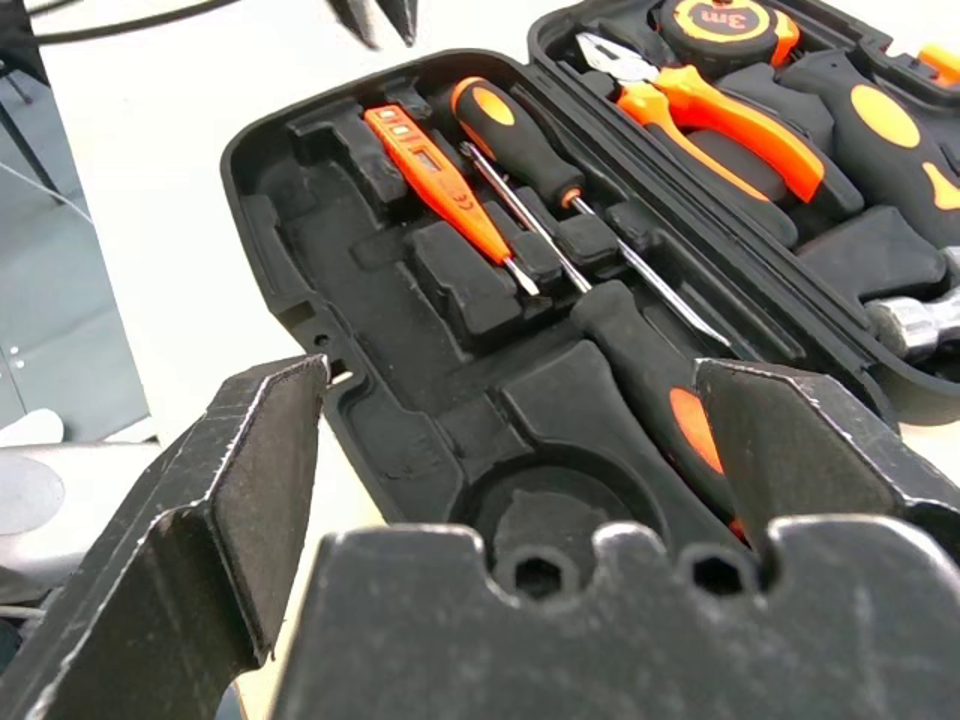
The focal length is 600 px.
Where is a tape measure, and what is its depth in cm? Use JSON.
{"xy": [717, 36], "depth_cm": 27.8}
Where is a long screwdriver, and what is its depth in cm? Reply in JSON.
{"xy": [425, 165], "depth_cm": 23.9}
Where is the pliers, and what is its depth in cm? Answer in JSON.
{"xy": [668, 98], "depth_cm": 26.0}
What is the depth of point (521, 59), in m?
0.318
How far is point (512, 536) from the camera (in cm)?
16.6
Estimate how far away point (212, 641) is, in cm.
6.2
